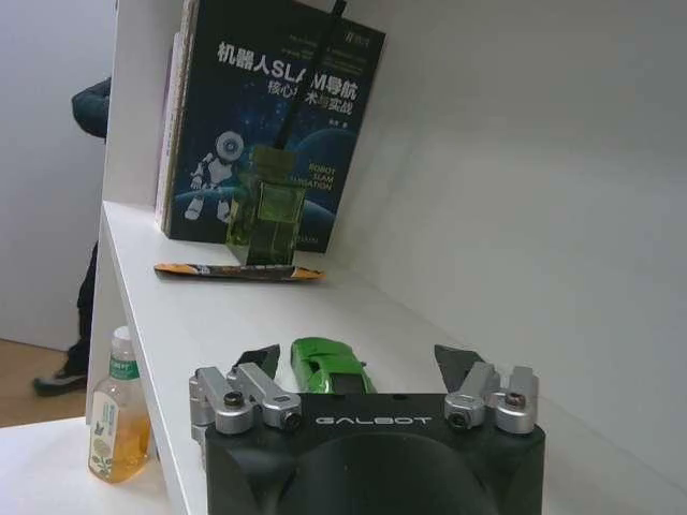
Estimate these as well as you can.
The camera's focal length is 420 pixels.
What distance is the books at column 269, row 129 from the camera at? In camera coordinates, the books at column 269, row 129 has a depth of 44.5 centimetres.
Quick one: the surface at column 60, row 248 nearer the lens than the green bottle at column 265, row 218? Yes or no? No
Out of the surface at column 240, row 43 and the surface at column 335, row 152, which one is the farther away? Between the surface at column 240, row 43 and the surface at column 335, row 152, the one lying at greater depth is the surface at column 335, row 152.
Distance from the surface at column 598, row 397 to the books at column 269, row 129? Measured point to point, the books at column 269, row 129 and the surface at column 598, row 397 are 37.3 centimetres apart.
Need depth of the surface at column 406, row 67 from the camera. The surface at column 406, row 67 appears at a camera distance of 41.9 centimetres.
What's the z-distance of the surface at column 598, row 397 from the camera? The range from the camera to the surface at column 598, row 397 is 25.6 centimetres.
